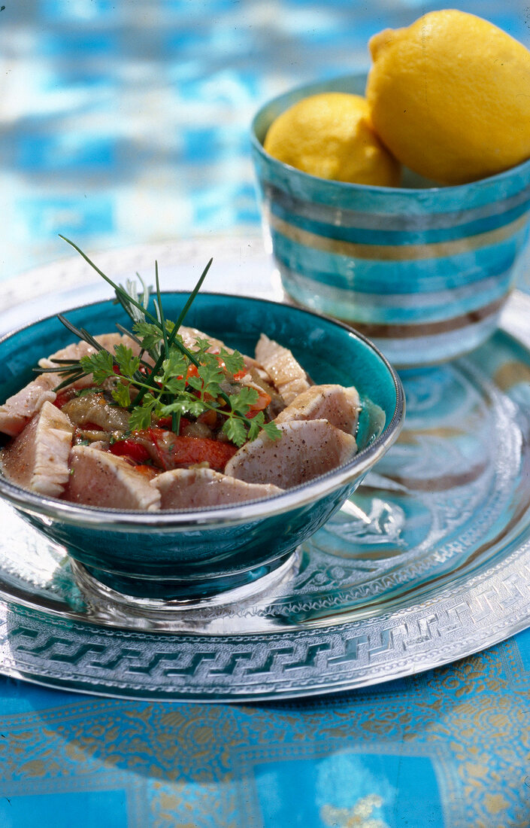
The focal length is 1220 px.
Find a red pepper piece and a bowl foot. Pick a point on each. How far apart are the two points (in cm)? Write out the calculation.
Red pepper piece: pixel (191, 452), depth ~ 47.1 cm
Bowl foot: pixel (184, 589), depth ~ 47.5 cm
Difference in the image plane ~ 5.3 cm
Depth difference = 47.5 - 47.1 = 0.4 cm
Total distance = sqrt(difference in the image plane**2 + depth difference**2) = sqrt(5.3**2 + 0.4**2) = 5.3 cm
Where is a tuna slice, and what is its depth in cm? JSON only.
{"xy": [292, 455], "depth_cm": 47.4}
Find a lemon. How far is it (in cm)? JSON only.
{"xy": [331, 140], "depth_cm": 57.3}
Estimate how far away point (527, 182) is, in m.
0.568
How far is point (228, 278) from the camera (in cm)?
70.9
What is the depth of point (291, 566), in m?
0.510
